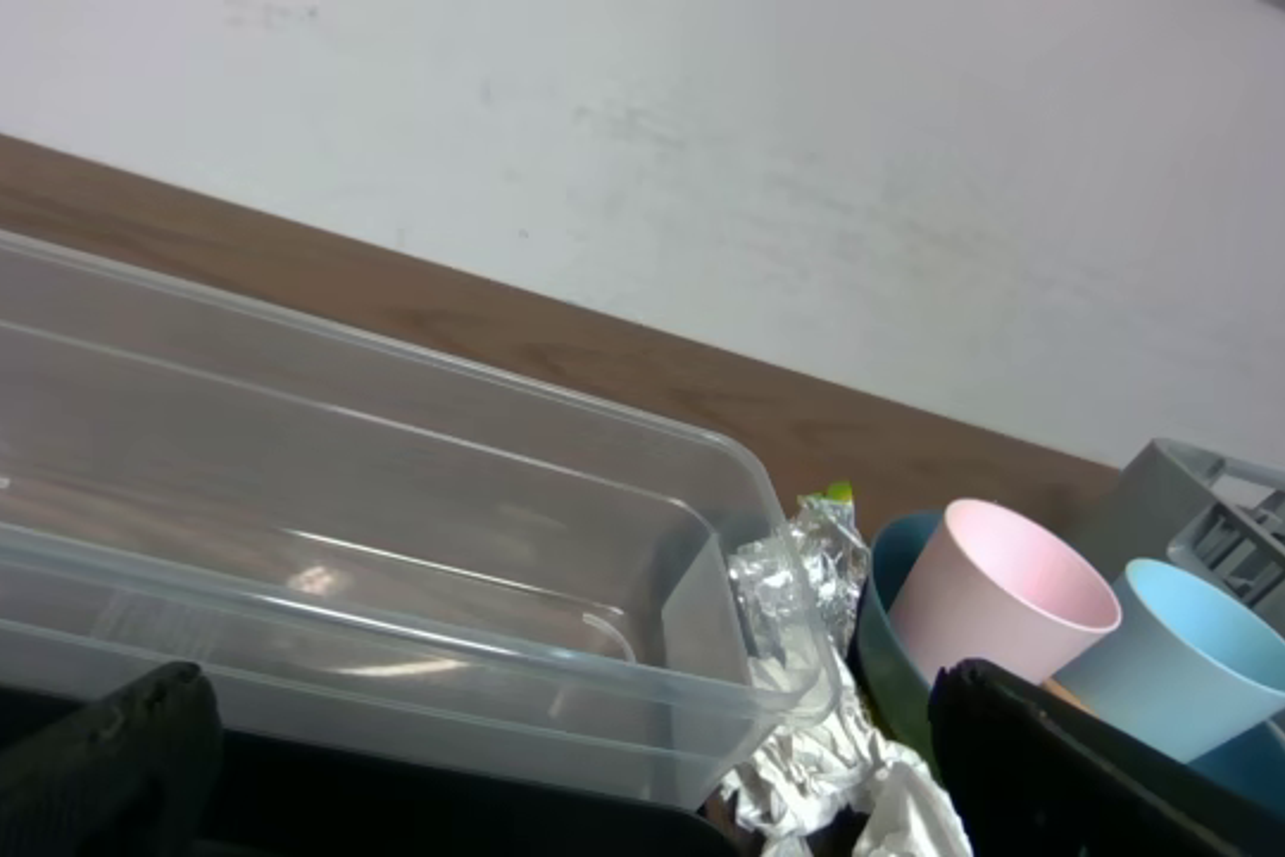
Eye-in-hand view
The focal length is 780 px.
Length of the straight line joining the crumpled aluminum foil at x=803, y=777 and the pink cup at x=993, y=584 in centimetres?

10.7cm.

